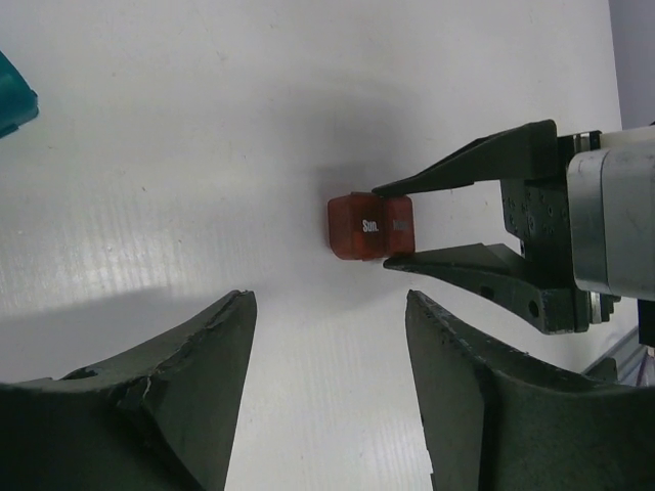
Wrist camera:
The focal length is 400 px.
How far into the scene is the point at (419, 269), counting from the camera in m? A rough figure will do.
0.24
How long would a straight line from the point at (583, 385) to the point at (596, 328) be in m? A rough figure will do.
0.55
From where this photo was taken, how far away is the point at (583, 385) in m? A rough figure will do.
0.06
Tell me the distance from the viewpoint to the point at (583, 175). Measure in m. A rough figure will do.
0.15
